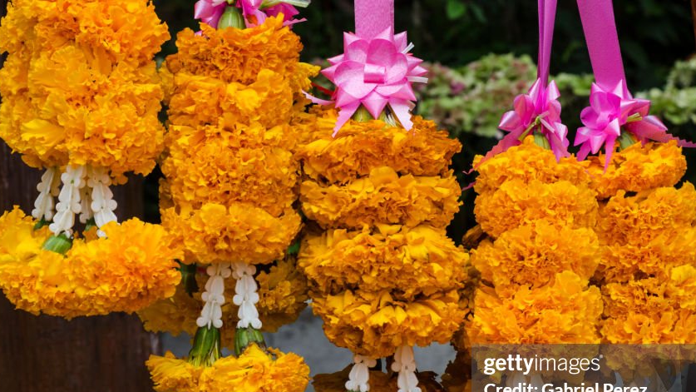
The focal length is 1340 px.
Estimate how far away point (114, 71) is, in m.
0.595
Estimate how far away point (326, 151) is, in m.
0.604
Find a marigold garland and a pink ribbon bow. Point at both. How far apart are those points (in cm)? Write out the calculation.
Marigold garland: pixel (235, 212), depth ≈ 59.9 cm
Pink ribbon bow: pixel (375, 76), depth ≈ 61.9 cm
Gap in the image plane ≈ 8.9 cm
Depth gap = 61.9 - 59.9 = 2.0 cm
Total distance = sqrt(gap in the image plane^2 + depth gap^2) = sqrt(8.9^2 + 2.0^2) = 9.1 cm
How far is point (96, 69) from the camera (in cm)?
59.2
